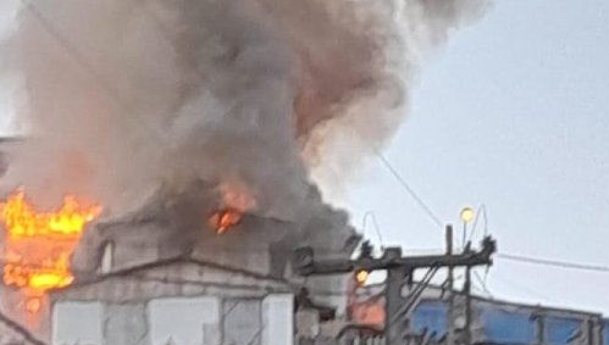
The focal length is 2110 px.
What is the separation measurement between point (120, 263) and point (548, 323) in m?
14.6

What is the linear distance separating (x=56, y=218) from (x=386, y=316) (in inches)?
2065

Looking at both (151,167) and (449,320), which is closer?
(449,320)

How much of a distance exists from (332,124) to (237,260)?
35.3 feet

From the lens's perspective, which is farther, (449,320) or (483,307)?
(483,307)

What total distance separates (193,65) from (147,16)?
2437 mm

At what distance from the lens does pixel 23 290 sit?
7168 centimetres

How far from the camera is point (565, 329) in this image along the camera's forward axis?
71.0 metres

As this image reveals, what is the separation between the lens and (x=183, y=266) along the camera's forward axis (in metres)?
69.6

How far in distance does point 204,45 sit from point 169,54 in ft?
4.40

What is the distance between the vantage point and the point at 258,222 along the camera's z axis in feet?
240

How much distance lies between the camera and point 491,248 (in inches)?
1030

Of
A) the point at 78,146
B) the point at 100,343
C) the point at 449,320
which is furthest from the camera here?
the point at 78,146

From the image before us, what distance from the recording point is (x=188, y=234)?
7276 centimetres

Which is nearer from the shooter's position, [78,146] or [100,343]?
[100,343]

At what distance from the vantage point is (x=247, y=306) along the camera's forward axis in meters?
66.7

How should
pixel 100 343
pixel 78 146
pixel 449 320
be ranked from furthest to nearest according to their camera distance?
1. pixel 78 146
2. pixel 100 343
3. pixel 449 320

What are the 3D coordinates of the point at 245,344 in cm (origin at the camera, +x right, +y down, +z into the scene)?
(-181, 532, 6509)

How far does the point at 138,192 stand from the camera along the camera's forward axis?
75.3 metres

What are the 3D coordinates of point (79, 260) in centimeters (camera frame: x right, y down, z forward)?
(-779, 305, 7281)

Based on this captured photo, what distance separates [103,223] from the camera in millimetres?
74727

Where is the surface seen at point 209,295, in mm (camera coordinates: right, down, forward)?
(-3043, 3942, 67261)

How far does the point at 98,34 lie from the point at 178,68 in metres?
3.32
